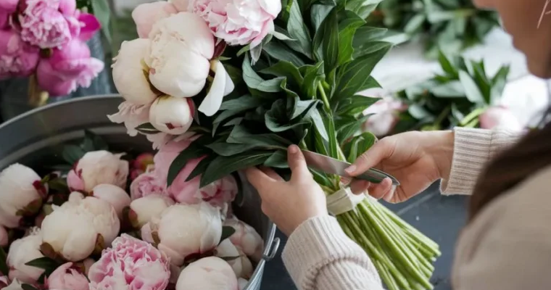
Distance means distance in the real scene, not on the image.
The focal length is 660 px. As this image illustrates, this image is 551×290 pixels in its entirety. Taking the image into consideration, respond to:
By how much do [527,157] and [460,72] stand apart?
2.19 ft

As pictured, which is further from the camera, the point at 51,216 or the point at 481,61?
the point at 481,61

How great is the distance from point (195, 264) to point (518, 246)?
35 cm

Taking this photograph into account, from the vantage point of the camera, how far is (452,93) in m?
1.07

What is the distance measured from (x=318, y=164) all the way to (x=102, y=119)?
0.32 m

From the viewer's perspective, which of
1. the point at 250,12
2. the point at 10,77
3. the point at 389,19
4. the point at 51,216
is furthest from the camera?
the point at 389,19

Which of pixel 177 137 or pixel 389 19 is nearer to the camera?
pixel 177 137

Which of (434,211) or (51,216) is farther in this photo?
(434,211)

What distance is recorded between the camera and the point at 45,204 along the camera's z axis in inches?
31.9

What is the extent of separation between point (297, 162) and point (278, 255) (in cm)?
28

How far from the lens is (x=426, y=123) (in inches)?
41.9

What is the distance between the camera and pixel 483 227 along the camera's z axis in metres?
0.44

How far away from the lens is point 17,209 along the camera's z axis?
79 cm

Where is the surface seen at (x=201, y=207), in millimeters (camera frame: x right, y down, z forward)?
(-77, 65, 691)

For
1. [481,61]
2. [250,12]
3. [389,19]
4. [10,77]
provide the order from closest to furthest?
[250,12] → [10,77] → [481,61] → [389,19]

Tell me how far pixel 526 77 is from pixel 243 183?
0.72m

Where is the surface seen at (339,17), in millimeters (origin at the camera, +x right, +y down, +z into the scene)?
(68, -135, 694)

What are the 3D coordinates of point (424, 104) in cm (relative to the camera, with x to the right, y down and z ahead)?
(25, -7, 109)

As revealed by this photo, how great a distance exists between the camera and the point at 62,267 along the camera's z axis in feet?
2.27

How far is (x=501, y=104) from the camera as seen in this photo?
105 cm

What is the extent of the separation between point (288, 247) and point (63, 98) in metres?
0.50

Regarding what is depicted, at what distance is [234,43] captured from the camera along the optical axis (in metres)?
0.60

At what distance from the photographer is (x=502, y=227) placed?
0.40 metres
